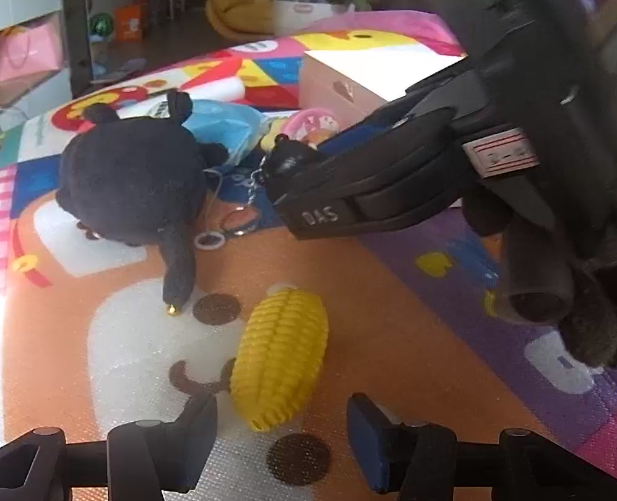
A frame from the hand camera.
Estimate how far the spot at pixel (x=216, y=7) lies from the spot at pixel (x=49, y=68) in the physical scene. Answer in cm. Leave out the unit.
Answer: 88
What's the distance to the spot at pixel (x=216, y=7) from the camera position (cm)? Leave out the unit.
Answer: 189
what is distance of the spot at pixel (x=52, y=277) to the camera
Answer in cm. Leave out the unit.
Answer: 22
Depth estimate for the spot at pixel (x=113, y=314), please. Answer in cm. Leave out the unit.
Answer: 20
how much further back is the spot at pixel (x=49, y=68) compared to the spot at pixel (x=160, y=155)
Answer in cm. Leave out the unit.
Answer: 170
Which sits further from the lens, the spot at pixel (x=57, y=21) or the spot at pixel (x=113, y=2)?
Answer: spot at pixel (x=113, y=2)
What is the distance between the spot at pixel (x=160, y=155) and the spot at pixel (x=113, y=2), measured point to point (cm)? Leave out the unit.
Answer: 444
